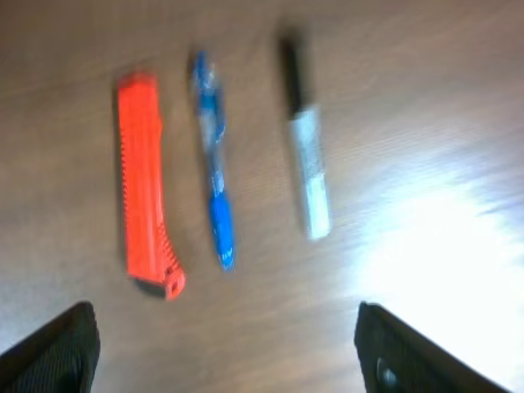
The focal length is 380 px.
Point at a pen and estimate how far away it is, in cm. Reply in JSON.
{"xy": [211, 115], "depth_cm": 23.8}
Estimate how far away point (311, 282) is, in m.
0.273
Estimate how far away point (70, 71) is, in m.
0.235
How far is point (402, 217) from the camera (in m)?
0.263
